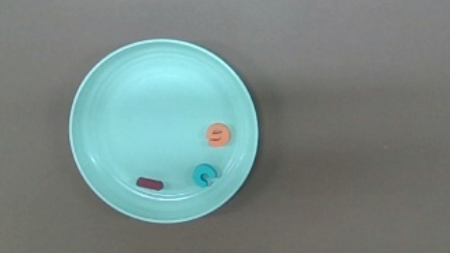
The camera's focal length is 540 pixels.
What's the z-distance of the green plate located at 146,105 from the camera?
(1) 0.329 m
(2) 0.581 m
(3) 1.026 m
2
Give me the width of the green plate located at 146,105, please.
(1) 0.199 m
(2) 0.426 m
1
